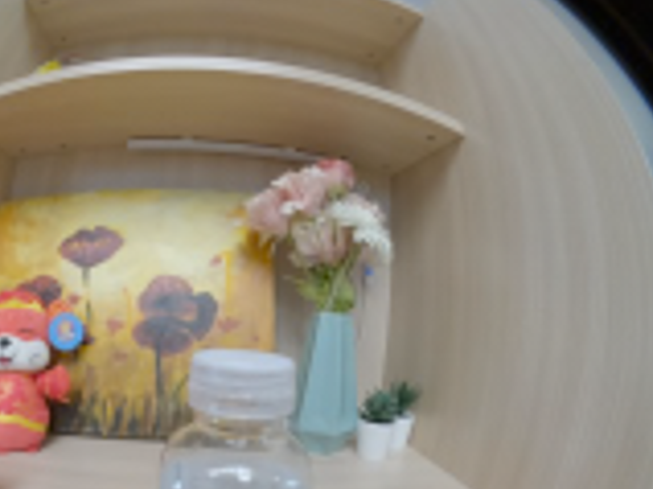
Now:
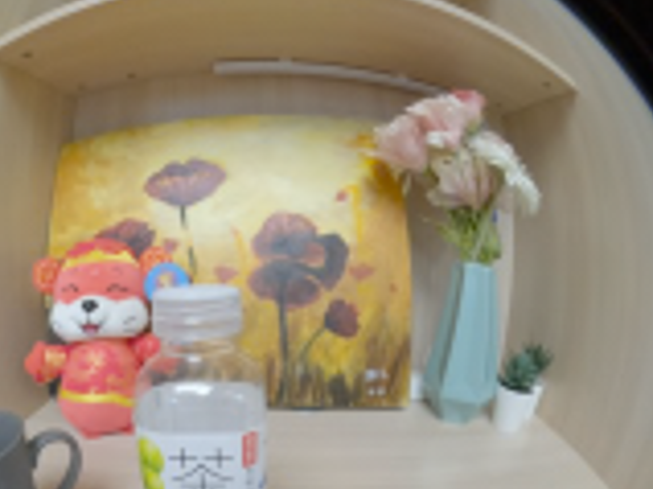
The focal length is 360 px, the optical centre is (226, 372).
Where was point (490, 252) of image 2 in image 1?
[344, 302]
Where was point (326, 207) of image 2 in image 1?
[202, 270]
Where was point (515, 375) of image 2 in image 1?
[373, 410]
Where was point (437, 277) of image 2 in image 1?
[308, 329]
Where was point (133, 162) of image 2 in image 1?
[52, 225]
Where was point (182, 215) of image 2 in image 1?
[85, 275]
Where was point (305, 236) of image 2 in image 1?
[182, 295]
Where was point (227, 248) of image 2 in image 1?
[118, 304]
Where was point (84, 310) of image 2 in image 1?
[0, 345]
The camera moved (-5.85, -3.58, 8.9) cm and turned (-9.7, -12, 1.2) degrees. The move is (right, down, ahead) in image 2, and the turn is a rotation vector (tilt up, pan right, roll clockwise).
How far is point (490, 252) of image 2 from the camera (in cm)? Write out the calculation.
In image 1: (344, 302)
Lens distortion: too large to triangulate
Depth by eye ≈ 31.9 cm
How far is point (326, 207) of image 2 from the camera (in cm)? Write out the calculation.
In image 1: (202, 270)
Lens distortion: too large to triangulate
Depth by eye ≈ 40.5 cm
